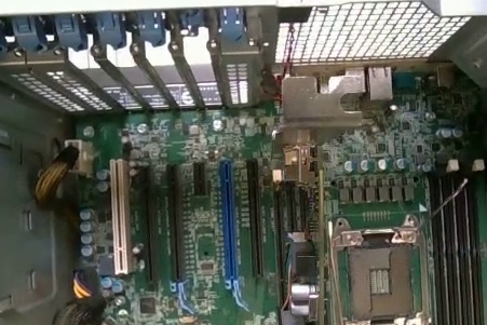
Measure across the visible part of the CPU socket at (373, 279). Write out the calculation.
Physical size ≈ 7.5 cm
Edges: (332, 282), (426, 276)
Size in pixels = sqrt((426 - 332)^2 + (282 - 276)^2) = 94 px
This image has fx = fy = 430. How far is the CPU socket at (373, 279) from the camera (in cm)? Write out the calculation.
Depth = focal length * physical size / size in pixels = 430 * 7.5 / 94 = 34.3 cm
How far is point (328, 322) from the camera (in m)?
0.330
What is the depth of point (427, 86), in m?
0.340
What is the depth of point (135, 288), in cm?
32.7
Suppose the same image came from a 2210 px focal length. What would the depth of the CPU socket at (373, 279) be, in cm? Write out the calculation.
Depth = focal length * physical size / size in pixels = 2210 * 7.5 / 94 = 176.3 cm
